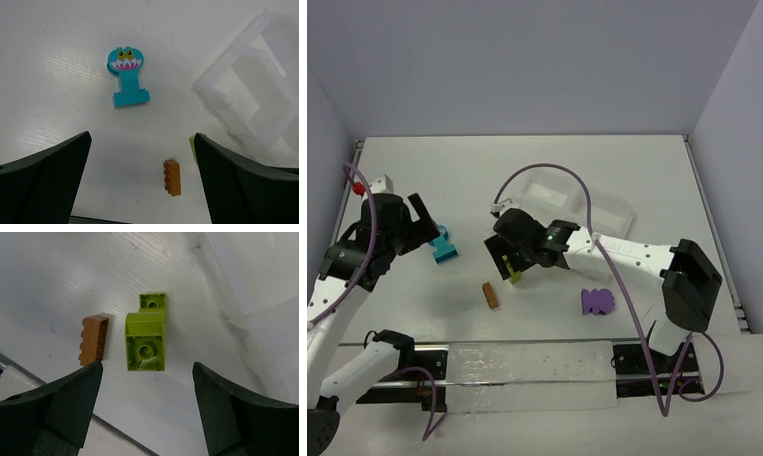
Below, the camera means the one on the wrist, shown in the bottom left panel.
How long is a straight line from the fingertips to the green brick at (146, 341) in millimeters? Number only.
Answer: 20
